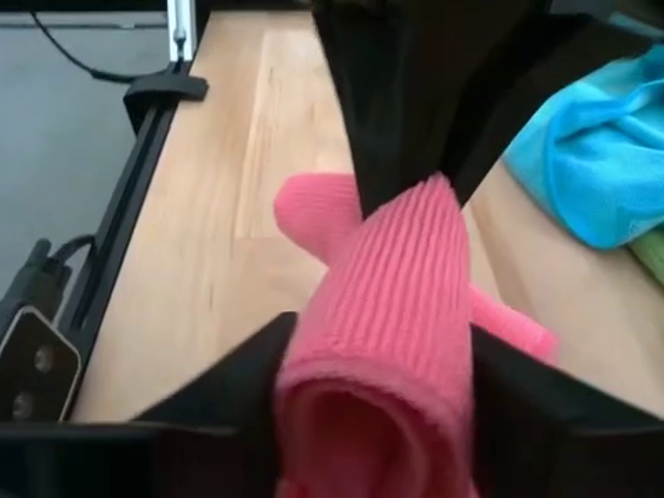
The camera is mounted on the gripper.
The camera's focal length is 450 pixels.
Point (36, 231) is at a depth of 1.401 metres.
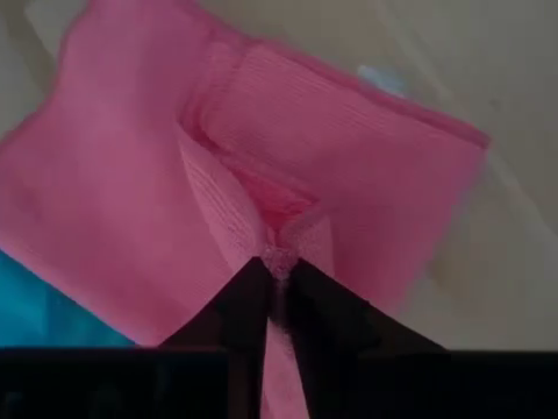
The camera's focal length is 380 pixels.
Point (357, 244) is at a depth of 0.148 metres.
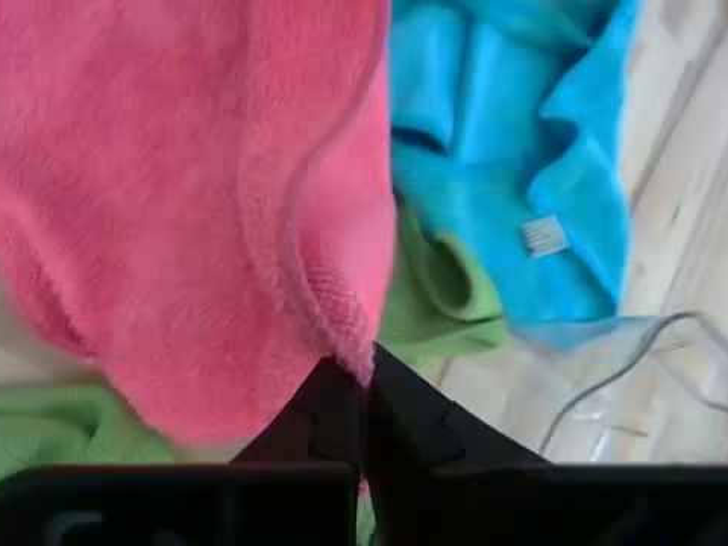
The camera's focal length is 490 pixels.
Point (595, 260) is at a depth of 0.310 metres.
